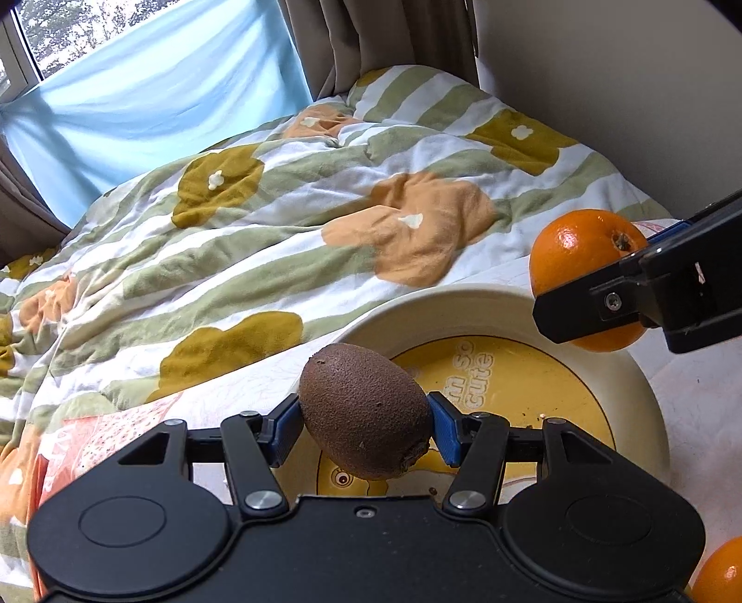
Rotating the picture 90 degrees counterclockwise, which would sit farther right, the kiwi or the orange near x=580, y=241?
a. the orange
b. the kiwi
b
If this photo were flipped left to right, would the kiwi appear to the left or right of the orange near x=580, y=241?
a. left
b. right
b
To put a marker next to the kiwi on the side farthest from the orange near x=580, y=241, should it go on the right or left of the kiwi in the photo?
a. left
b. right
a
